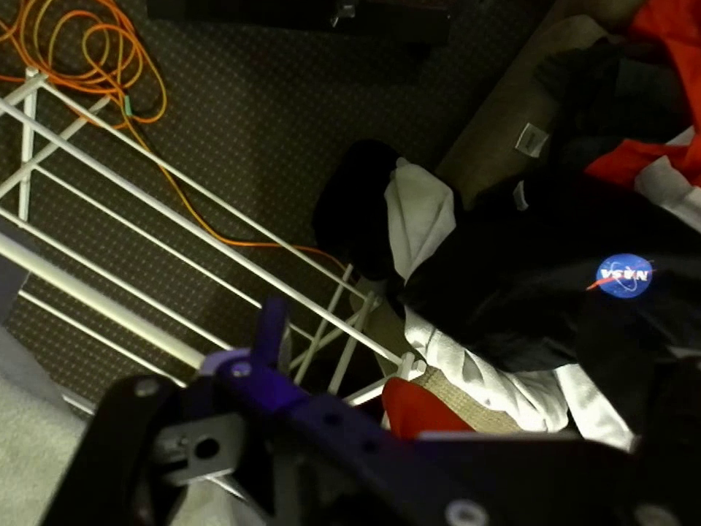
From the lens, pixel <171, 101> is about 124.7 cm away.
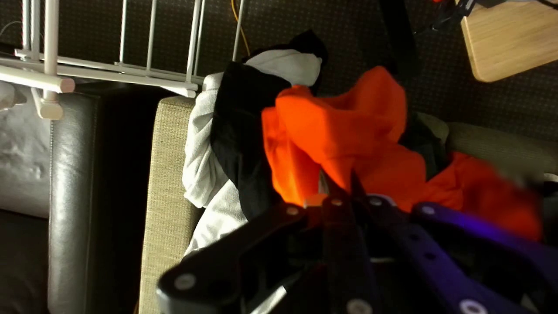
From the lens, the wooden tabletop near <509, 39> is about 51.9 cm away.
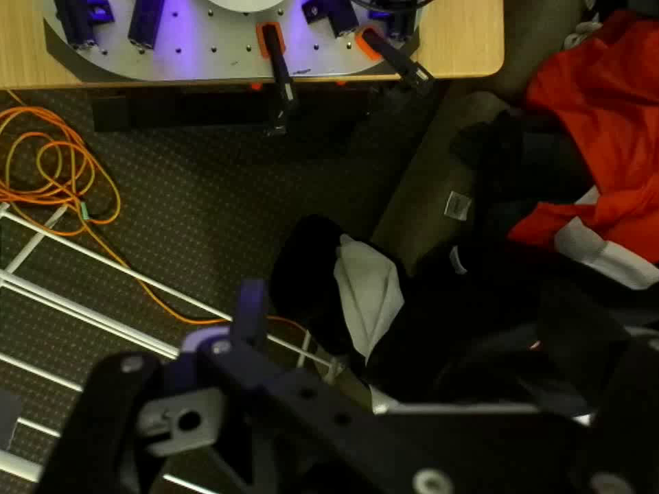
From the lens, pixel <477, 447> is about 8.8 cm away.
